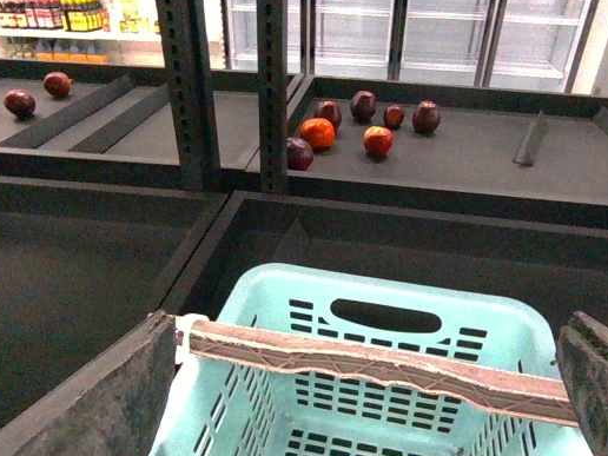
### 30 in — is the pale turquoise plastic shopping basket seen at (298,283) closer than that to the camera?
yep

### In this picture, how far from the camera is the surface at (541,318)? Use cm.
40.9

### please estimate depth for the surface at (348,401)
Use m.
0.523

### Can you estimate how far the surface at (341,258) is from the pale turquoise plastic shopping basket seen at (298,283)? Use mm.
348

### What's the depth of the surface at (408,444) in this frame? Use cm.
51.1

